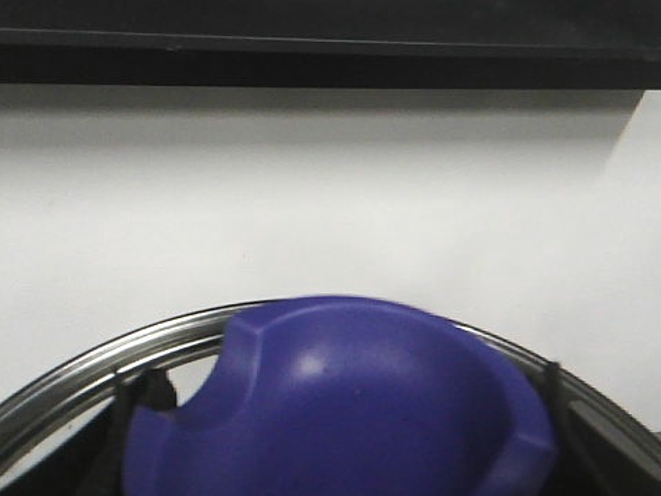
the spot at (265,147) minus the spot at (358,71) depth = 6.5 cm.
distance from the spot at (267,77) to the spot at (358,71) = 4.4 cm.
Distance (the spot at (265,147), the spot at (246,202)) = 3.3 cm.
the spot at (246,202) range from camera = 39.5 cm.
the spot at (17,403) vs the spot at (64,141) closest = The spot at (17,403).
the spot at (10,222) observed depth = 36.1 cm.
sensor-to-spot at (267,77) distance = 31.4 cm.
